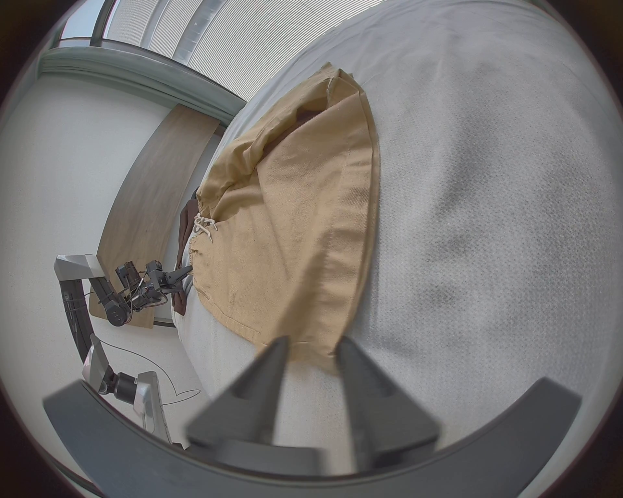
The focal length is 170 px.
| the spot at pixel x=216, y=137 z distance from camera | 104.3 cm |
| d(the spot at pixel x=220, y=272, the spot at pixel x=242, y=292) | 8.6 cm |
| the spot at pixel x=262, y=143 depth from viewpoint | 16.3 cm |
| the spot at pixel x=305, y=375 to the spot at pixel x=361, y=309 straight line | 6.8 cm |
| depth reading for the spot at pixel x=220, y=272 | 24.7 cm |
